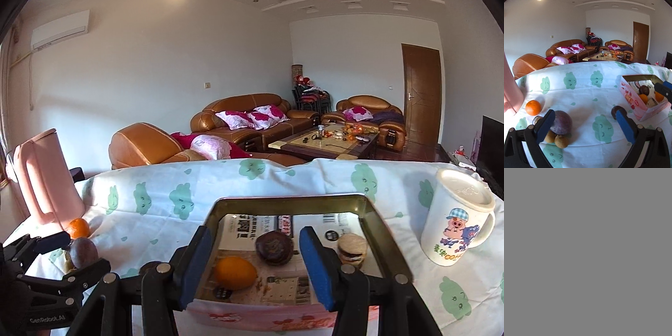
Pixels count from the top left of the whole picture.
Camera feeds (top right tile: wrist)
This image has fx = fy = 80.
### How far off is pixel <552, 141> from whoever took this picture?
Pixel <552, 141> has a depth from the camera of 110 millimeters.

### For my depth test, please say which of pixel <605, 56> and pixel <602, 44> is the farther object.
In terms of distance to the camera, between pixel <605, 56> and pixel <602, 44> the larger belongs to pixel <602, 44>.

### How much farther than pixel <568, 127> is pixel <630, 83> from the camera?
With pixel <568, 127> set to zero depth, pixel <630, 83> sits at 149 millimeters.

### what's the gap in depth from the purple fruit at <561, 124> to pixel <625, 29>
Taking the purple fruit at <561, 124> as the reference, pixel <625, 29> is farther away by 2974 millimeters.

### Please tell me the depth of pixel <596, 41> as seen from the camera.
Measured from the camera, pixel <596, 41> is 3579 millimeters away.

